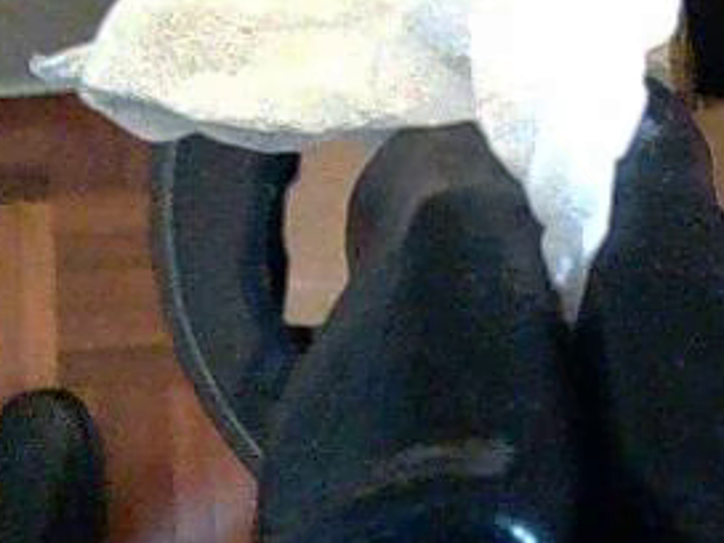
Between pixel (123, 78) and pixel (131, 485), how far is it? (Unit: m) I get 0.622 meters.
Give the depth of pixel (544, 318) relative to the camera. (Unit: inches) It's 2.4 inches away.
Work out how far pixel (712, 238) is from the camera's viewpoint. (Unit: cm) Somewhere near 6.3 centimeters.
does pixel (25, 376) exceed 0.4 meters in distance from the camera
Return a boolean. true
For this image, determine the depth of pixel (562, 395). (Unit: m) It's about 0.057 meters away.
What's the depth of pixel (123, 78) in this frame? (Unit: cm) It's about 10.6 centimeters away.
